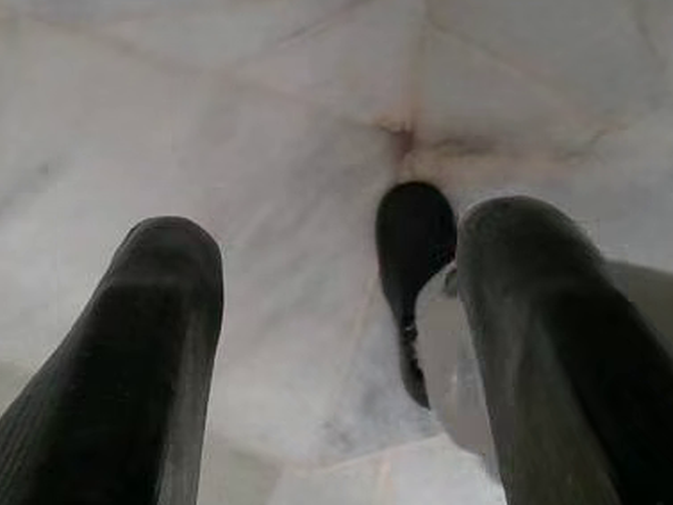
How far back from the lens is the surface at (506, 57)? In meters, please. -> 0.625 meters
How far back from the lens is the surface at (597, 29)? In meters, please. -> 0.620 meters
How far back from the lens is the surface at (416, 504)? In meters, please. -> 0.690 meters
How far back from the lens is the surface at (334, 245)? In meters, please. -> 0.655 meters
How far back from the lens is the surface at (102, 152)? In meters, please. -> 0.649 meters
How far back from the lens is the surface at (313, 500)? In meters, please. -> 0.693 meters
